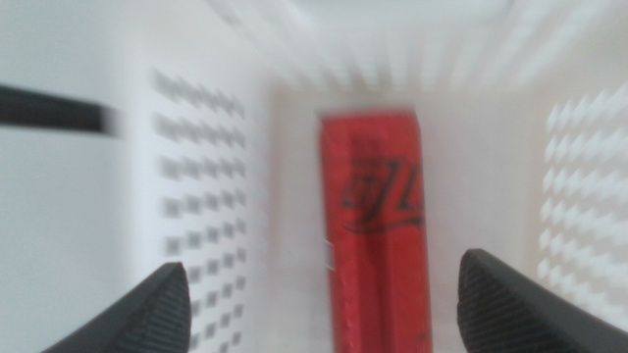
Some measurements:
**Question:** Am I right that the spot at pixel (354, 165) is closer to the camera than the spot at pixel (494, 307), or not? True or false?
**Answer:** False.

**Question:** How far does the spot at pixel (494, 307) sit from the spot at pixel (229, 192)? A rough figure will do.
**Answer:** I get 16cm.

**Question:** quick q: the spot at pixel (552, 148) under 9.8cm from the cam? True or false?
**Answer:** False.

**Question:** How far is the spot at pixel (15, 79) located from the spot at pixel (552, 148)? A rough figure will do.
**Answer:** 31cm

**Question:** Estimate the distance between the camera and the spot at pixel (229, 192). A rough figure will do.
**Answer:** The spot at pixel (229, 192) sits about 23cm away.

